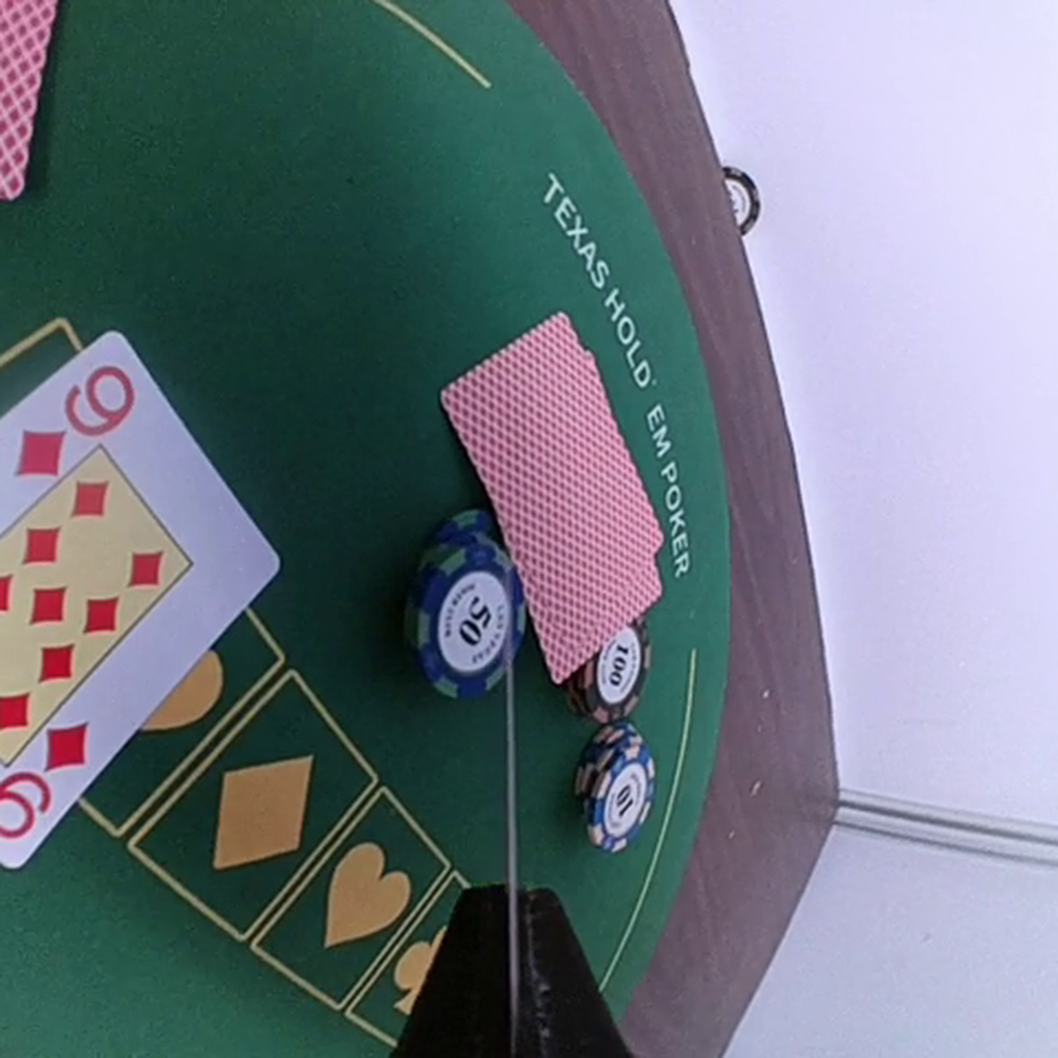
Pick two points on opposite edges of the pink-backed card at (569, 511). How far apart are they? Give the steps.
True size ≈ 9.4 cm
Edge pixels: (505, 349), (616, 628)
Size in the image = √((616 - 505)² + (628 - 349)²) = 300 px
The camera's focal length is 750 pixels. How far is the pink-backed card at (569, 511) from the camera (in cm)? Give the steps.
Depth = focal length · true size / size in the image = 750 · 9.4 / 300 = 23.5 cm
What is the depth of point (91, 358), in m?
0.124
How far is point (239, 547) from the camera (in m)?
0.152
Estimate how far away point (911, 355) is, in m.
0.365
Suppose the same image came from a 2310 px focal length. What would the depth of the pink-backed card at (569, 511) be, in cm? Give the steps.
Depth = focal length · true size / size in the image = 2310 · 9.4 / 300 = 72.4 cm
